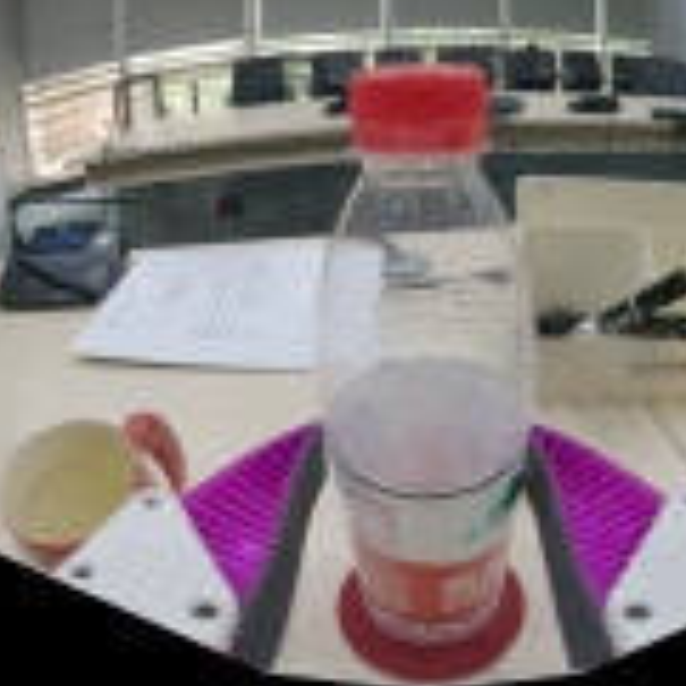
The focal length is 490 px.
How far is the beige cup near (65, 484) away from the black phone near (59, 263)?
Options: 16 cm | 10 cm | 26 cm | 43 cm

43 cm

Tell me how far into the scene the point at (155, 161) sits, measured from the camera.
Options: 154 cm | 261 cm

154 cm

Estimate the camera's range to the black phone near (59, 263).
Options: 54 cm | 134 cm | 85 cm

54 cm

Depth-wise, the beige cup near (65, 484) or the point at (575, 25): which comes first?
Options: the beige cup near (65, 484) | the point at (575, 25)

the beige cup near (65, 484)

What depth would a depth sensor at the camera report for the point at (615, 167)?
Options: 224 cm | 159 cm

159 cm

Relative to the camera, is the point at (649, 19) farther off than the point at (416, 59)?
Options: Yes | No

No

How far does the point at (535, 144) lie from the point of view of this shot?
Options: 147 cm | 73 cm

147 cm

